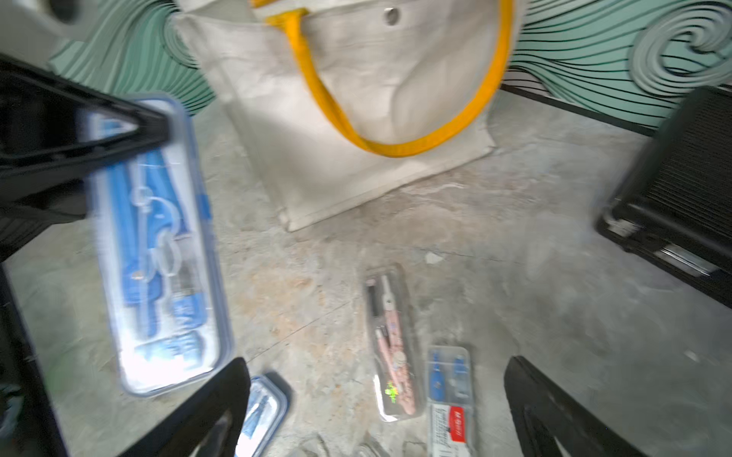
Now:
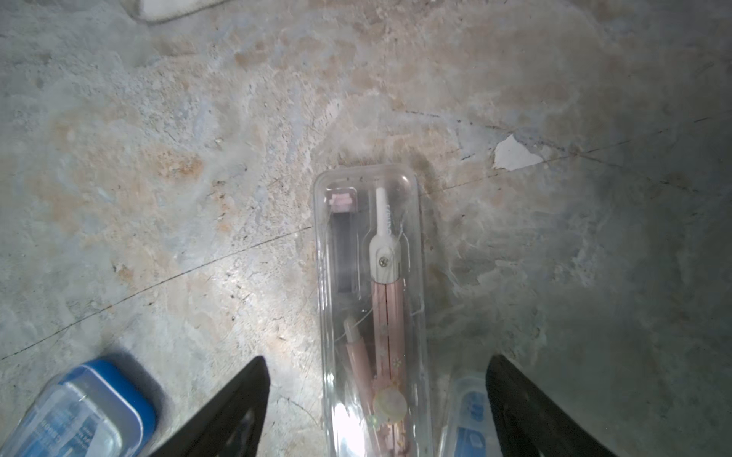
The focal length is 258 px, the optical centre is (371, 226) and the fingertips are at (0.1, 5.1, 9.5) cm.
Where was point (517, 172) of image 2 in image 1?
[435, 264]
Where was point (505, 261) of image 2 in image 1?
[437, 298]
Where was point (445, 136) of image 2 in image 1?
[405, 255]
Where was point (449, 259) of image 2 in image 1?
[415, 301]
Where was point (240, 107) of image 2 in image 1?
[327, 256]
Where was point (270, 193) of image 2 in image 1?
[340, 286]
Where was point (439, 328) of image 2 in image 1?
[416, 331]
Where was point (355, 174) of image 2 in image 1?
[375, 272]
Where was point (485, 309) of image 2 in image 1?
[434, 319]
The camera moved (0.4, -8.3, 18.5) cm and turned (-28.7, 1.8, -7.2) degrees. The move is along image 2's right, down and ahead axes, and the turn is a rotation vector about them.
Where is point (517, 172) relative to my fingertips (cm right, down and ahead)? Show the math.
In image 1: (435, 264)
Lens distortion: small
Corrected for the turn = (435, 264) rotated by (28.7, -1.8, 7.2) degrees = (432, 139)
Shift in x = 432 − 517 = -85 px
Pixels from centre = 432 − 371 = 61 px
Depth = (focal length × move right − pixels from centre × move ahead) ÷ shift = (258 × 0.4 − 61 × 18.5) ÷ (-85) = (103.2 − 1128.5) ÷ (-85) = -1025.3 ÷ (-85) = 12.1 cm
Right of the camera ≈ 6.8 cm
Down from the camera ≈ -2.3 cm
Offset = (right, down, depth) − fingertips = (6.8, -2.3, 12.1) − (0.1, 5.1, 9.5) = (6.7, -7.4, 2.6) cm
Would closing now pinch that exact spot? no
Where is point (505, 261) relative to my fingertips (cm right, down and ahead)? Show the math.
In image 1: (437, 298)
Lens distortion: small, but non-square pixels can throw off triangulation
Depth by eye ≈ 12.1 cm
Right of the camera = (x − centre x) × depth ÷ focal length = (505 − 371) × 12.1 ÷ 258 = 6.3 cm
Down from the camera = (y − centre y) × depth ÷ focal length = (261 − 226) × 12.1 ÷ 258 = 1.6 cm
Offset = (right, down, depth) − fingertips = (6.3, 1.6, 12.1) − (0.1, 5.1, 9.5) = (6.2, -3.5, 2.6) cm
Would closing now pinch that exact spot? no
